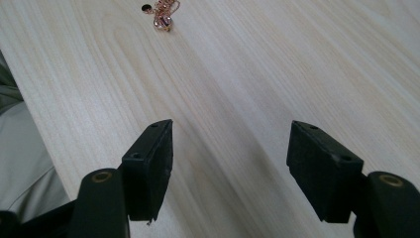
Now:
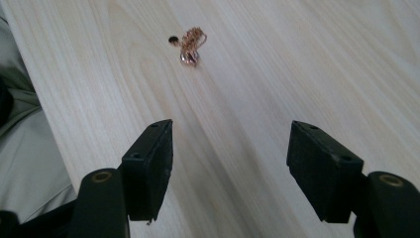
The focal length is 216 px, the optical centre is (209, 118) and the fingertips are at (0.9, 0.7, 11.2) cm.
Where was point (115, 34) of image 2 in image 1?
[87, 5]
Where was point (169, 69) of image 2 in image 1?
[143, 36]
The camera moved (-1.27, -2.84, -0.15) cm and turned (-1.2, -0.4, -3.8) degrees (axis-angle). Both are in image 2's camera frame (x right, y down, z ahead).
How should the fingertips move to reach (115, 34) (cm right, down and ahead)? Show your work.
In image 1: (87, 5)
Lens distortion: small
Without the rotation = (87, 5) rotated by (1.2, 0.4, 3.8) degrees = (96, -8)
Shift in y = -8 − 34 = -42 px
Pixels from centre = -8 − 118 = -126 px
Depth = (focal length × move down − pixels from centre × move ahead) ÷ shift = (216 × (-2.84) − (-126) × (-0.15)) ÷ (-42) = (-613.44 − 18.9) ÷ (-42) = -632.34 ÷ (-42) = 15.1 cm
Right of the camera = (x − centre x) × depth ÷ focal length = (115 − 209) × 15.1 ÷ 216 = -6.6 cm
Down from the camera = (y − centre y) × depth ÷ focal length = (34 − 118) × 15.1 ÷ 216 = -5.9 cm
From the fingertips = (right, down, depth) − fingertips = (-6.6, -5.9, 15.1) − (0.9, 0.7, 11.2) = (-7.5, -6.6, 3.9) cm
Between the fingers? no
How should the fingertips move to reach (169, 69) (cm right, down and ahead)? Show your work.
In image 1: (143, 36)
Lens distortion: small
Without the rotation = (143, 36) rotated by (1.2, 0.4, 3.8) degrees = (150, 27)
Shift in y = 27 − 69 = -42 px
Pixels from centre = 27 − 118 = -91 px
Depth = (focal length × move down − pixels from centre × move ahead) ÷ shift = (216 × (-2.84) − (-91) × (-0.15)) ÷ (-42) = (-613.44 − 13.65) ÷ (-42) = -627.09 ÷ (-42) = 14.9 cm
Right of the camera = (x − centre x) × depth ÷ focal length = (169 − 209) × 14.9 ÷ 216 = -2.8 cm
Down from the camera = (y − centre y) × depth ÷ focal length = (69 − 118) × 14.9 ÷ 216 = -3.4 cm
From the fingertips = (right, down, depth) − fingertips = (-2.8, -3.4, 14.9) − (0.9, 0.7, 11.2) = (-3.7, -4.1, 3.7) cm
Between the fingers? no
